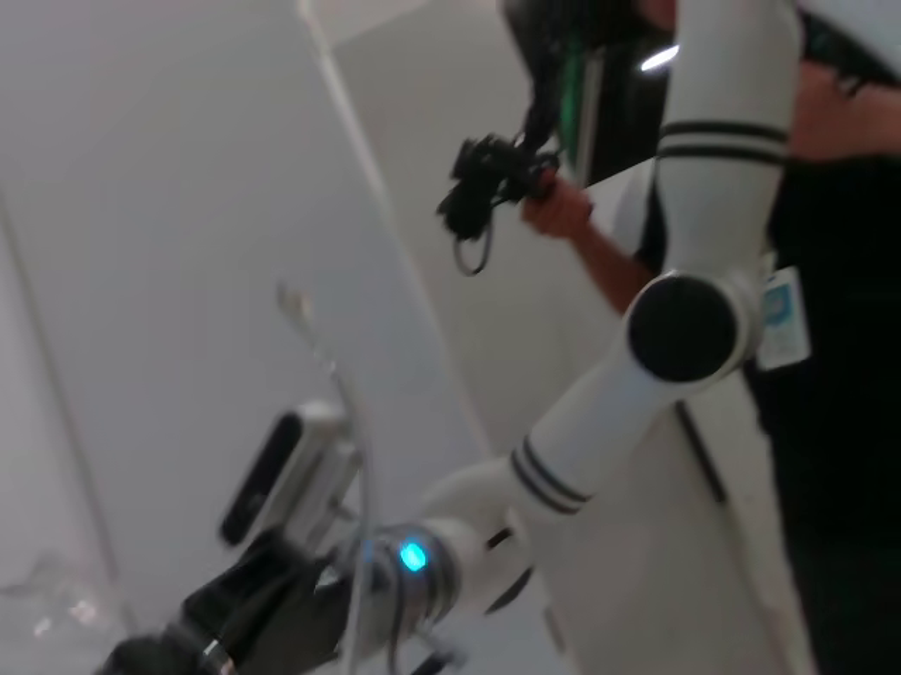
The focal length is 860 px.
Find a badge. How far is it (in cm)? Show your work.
Pixel: (786, 315)
Edges: (783, 269), (783, 366)
Apparent size = 366 - 269 = 97 px
Real size ~ 10.9 cm
Depth = focal length * real size / apparent size = 860 * 10.9 / 97 = 96.6 cm
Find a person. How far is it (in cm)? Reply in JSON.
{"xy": [843, 364], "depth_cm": 92.4}
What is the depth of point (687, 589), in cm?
176.6
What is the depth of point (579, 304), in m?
1.953
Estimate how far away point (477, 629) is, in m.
0.812
